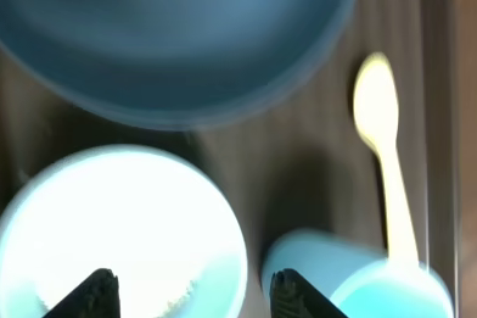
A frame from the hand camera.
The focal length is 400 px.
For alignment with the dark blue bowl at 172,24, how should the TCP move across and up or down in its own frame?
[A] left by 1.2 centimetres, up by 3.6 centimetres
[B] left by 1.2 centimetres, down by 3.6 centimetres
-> A
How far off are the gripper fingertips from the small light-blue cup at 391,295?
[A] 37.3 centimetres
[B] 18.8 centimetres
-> B
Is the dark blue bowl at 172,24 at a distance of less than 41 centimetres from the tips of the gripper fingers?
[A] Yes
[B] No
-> A
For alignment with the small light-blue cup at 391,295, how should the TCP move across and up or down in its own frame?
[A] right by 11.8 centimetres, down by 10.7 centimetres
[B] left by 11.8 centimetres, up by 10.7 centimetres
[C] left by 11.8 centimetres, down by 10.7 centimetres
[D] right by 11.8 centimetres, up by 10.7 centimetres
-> A
